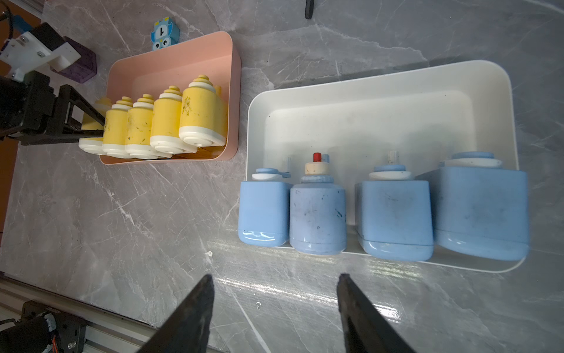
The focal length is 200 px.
How much more forward travel do the fingers need to be level with the white tray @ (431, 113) (centimetres)? No need to be exact. Format: JSON

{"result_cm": 18}

What left-right shift would put the TCP in line with the white tray (centimetres)? No need to be exact. Format: JSON Positive means right.

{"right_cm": 18}

Is the white tray higher or lower than the gripper's aim point in the wrist camera, and by what distance (centimetres)? No need to be exact. Format: JSON Use signs: + is down.

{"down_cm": -4}

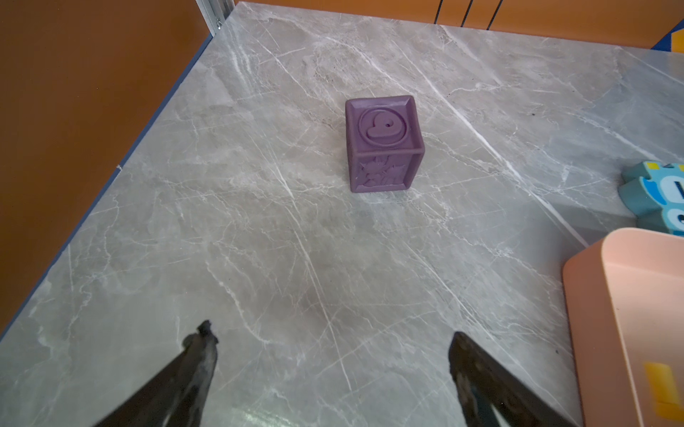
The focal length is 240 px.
How much more forward travel do the fingers need to be level with the dark purple cube (centimetres)? No need to be exact. Format: JSON

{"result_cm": 12}

What left-right shift would put the TCP in line with the dark purple cube (centimetres)? No need to be exact. Format: JSON Use signs: + is right.

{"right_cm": 4}

Is the dark purple cube higher or lower than the gripper's aim point in the wrist camera, and by what distance (centimetres)? No need to be exact. Format: JSON Use signs: + is down.

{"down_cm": -5}

